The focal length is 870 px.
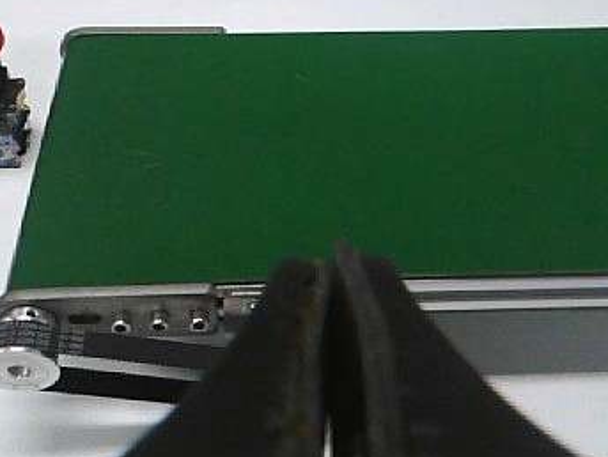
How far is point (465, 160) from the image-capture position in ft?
1.224

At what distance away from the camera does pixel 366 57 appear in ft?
1.360

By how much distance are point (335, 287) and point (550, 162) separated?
0.282 m

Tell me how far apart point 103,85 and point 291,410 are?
345mm

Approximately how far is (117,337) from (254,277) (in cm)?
5.3

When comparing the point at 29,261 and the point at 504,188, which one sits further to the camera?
the point at 504,188

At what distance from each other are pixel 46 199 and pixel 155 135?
0.053 meters

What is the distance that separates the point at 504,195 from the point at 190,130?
13.8 centimetres

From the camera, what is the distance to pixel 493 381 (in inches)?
15.24

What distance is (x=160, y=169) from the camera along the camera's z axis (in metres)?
0.367

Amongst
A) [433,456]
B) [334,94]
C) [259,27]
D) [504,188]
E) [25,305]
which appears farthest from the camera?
[259,27]

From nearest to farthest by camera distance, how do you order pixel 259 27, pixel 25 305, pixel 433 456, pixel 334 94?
pixel 433 456
pixel 25 305
pixel 334 94
pixel 259 27

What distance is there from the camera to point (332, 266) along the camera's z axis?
0.129 m

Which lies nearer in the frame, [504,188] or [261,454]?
[261,454]

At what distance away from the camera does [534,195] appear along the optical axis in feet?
1.184

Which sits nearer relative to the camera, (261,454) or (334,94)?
(261,454)

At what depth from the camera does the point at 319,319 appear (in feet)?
0.324

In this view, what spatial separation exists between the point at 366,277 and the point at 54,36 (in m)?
0.467

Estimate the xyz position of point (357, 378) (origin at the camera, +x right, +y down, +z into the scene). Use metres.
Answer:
(0.005, 0.015, 0.092)

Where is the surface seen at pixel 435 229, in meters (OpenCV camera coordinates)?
(0.052, 0.000, 0.349)

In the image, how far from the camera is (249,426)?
7.5 centimetres

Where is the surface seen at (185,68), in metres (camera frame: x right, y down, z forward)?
(-0.057, -0.076, 0.408)

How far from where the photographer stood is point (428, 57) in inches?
16.34
